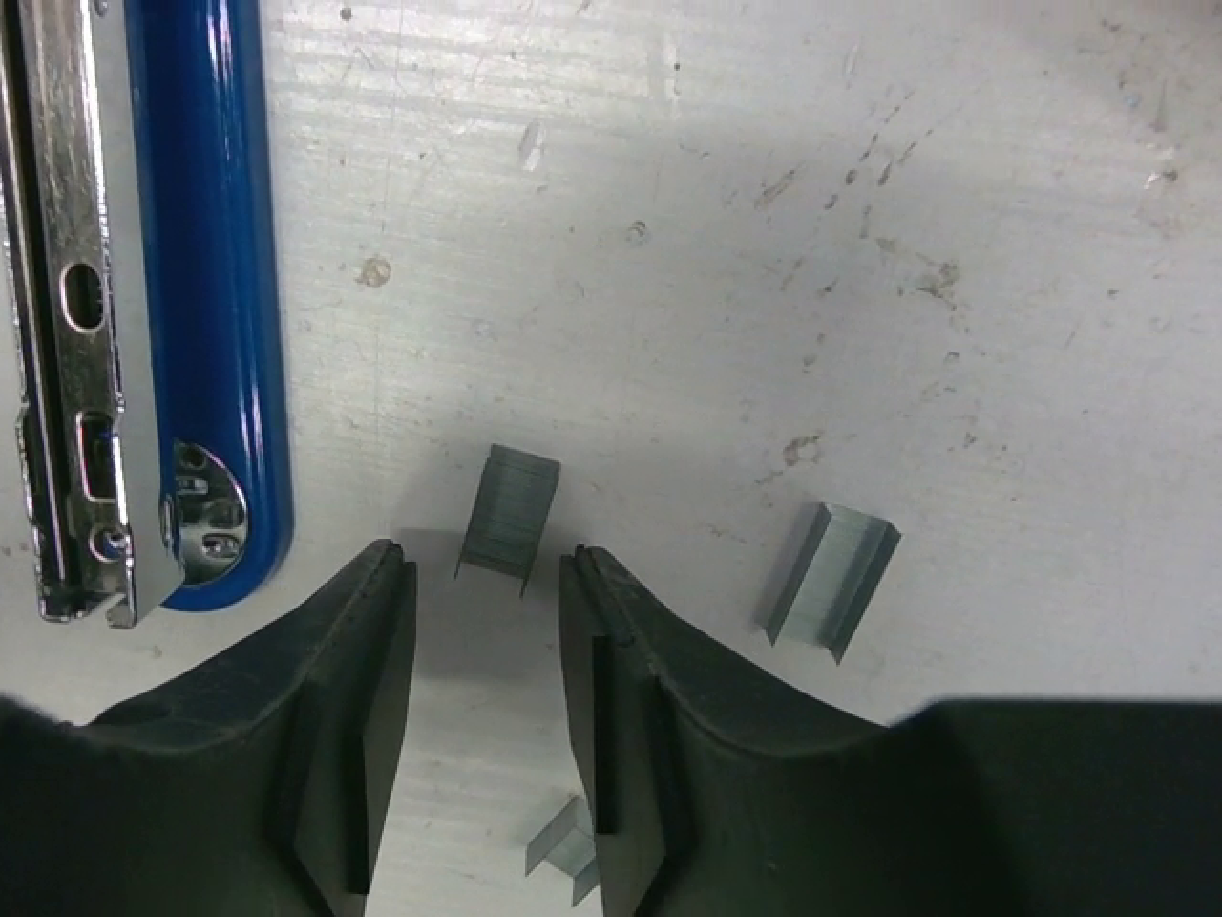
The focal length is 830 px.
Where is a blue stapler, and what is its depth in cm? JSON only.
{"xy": [123, 77], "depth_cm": 11.0}
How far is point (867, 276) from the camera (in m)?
0.131
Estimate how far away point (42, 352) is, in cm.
11.6
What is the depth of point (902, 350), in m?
0.134
